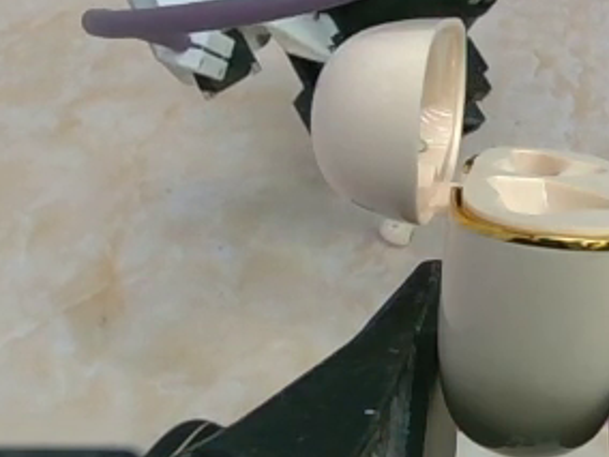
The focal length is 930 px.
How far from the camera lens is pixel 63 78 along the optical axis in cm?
61.7

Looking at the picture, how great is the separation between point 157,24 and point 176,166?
21.6 cm

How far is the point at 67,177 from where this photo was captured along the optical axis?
21.87 inches

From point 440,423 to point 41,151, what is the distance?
492 millimetres

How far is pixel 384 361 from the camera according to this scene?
0.10 metres

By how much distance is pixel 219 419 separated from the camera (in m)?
0.43

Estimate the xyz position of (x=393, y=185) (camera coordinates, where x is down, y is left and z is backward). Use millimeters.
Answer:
(-5, -10, -101)

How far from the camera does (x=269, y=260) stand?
490 mm

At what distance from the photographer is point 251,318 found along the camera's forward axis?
46.7 cm

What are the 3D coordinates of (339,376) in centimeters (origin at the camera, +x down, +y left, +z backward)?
(1.6, -0.4, -10.1)

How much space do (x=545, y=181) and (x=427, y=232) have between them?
15.26 inches

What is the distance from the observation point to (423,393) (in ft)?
0.34

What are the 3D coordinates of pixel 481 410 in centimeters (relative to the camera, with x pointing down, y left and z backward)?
(2.1, -2.0, -10.6)

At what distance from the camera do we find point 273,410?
0.09 metres

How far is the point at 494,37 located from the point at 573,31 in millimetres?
53

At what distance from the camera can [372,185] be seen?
102 mm
